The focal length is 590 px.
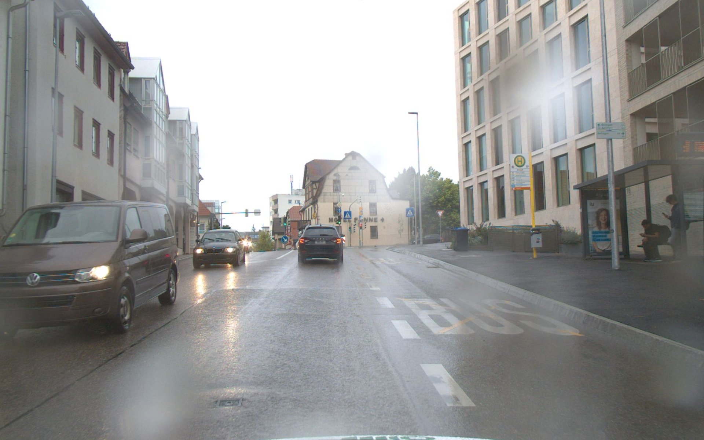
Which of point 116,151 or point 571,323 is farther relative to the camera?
point 116,151

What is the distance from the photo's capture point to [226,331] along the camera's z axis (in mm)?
8172

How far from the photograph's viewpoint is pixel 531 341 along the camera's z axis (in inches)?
303

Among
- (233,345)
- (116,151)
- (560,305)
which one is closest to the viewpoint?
(233,345)

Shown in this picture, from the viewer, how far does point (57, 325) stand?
825 centimetres

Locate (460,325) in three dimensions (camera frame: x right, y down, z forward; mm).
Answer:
(1536, 1557, 8873)

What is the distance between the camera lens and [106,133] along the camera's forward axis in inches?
969

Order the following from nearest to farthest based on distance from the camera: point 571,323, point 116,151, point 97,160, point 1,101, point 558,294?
point 571,323 → point 558,294 → point 1,101 → point 97,160 → point 116,151

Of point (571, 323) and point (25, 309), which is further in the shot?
point (571, 323)

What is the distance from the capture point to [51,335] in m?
8.23

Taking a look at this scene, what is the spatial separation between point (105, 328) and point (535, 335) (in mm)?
6236

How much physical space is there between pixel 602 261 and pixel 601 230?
10.5ft

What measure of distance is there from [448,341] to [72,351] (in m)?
5.16

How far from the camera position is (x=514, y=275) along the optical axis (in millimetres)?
15271

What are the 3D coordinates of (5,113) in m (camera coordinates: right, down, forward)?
(-9.63, -2.69, 16.19)

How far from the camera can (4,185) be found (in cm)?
1603

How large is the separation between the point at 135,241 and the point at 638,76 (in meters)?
20.7

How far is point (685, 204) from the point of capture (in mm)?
15827

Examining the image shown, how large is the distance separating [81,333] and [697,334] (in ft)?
26.9

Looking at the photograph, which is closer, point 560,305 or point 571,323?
point 571,323

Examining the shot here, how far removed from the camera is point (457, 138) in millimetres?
53604

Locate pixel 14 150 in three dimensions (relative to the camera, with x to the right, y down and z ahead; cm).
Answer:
(-1028, -189, 1772)

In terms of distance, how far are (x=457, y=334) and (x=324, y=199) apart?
7209cm
